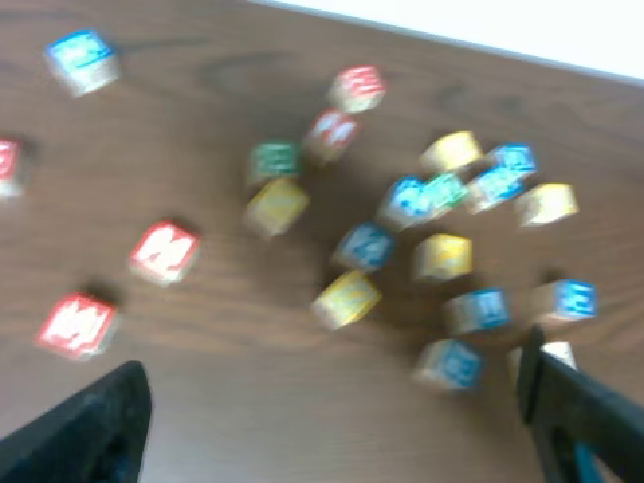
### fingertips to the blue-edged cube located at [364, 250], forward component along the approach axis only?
273 millimetres

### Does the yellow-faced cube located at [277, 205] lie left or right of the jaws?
left

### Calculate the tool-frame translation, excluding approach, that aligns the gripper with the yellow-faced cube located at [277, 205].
43 millimetres left, 50 millimetres down

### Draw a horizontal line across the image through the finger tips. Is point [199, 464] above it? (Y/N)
N

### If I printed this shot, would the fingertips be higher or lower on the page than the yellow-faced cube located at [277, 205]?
lower

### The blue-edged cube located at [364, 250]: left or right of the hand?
right

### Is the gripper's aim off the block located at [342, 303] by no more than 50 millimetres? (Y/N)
N

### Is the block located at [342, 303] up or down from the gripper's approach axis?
down

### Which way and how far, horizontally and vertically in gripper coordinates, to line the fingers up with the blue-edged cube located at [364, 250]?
29 millimetres right, 96 millimetres down

